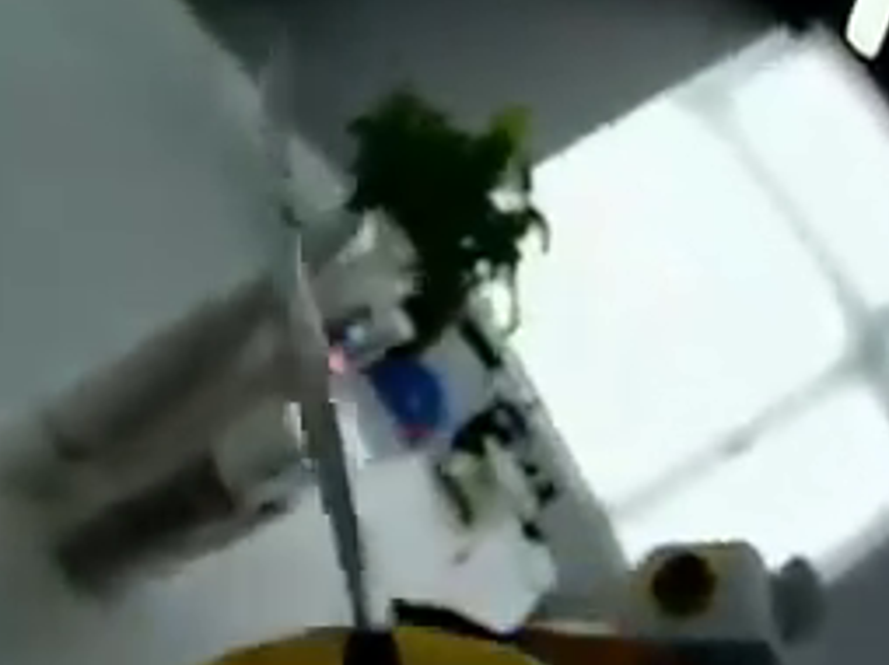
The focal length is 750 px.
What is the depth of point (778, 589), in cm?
23.8
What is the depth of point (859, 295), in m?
2.05
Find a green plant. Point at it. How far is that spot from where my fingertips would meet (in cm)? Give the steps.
Where the fingertips would meet: pixel (331, 597), depth ≈ 12.4 cm
Green plant: pixel (449, 183), depth ≈ 107.7 cm
Ahead = object depth − fingertip depth = 107.7 − 12.4 = 95.3 cm
Right of the fingertips ≈ 15.5 cm
Down from the fingertips ≈ -23.7 cm
Distance = √(ahead² + right² + down²) = √(95.3² + 15.5² + (-23.7)²) = 99.4 cm
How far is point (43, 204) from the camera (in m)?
0.43
